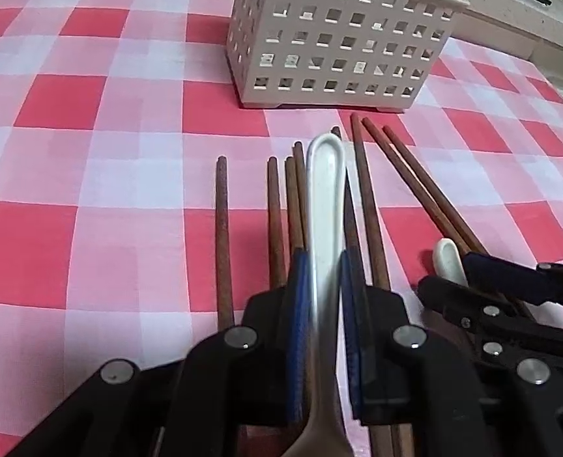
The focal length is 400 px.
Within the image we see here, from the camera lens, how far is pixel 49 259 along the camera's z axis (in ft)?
0.553

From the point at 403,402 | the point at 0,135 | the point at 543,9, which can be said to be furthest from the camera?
the point at 543,9

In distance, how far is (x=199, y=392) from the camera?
0.072 m

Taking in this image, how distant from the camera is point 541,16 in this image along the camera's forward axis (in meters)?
0.413

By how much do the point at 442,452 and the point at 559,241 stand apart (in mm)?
279

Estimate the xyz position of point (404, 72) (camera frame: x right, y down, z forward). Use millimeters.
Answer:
(90, -113, 269)

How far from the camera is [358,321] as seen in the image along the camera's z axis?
0.090 metres

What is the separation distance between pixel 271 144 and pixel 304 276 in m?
0.152

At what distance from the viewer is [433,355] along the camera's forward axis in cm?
7.5

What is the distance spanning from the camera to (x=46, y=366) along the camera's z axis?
14.0cm

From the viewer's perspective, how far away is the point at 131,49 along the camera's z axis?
27.9 centimetres

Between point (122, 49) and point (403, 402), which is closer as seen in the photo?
point (403, 402)

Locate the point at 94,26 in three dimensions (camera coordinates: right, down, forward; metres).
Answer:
(-0.167, -0.164, 0.287)

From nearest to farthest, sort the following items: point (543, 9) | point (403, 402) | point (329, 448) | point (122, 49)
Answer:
point (403, 402)
point (329, 448)
point (122, 49)
point (543, 9)

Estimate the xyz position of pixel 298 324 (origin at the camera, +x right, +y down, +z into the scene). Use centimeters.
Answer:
(0.4, 2.3, 9.4)

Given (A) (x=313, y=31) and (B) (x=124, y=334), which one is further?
(A) (x=313, y=31)

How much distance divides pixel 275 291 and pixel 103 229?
118mm

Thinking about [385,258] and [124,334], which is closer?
[124,334]

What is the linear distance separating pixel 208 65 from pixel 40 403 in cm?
25.5

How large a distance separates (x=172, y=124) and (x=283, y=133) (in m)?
0.073

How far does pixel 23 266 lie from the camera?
162 mm

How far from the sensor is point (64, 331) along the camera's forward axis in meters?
0.152

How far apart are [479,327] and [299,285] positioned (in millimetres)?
94
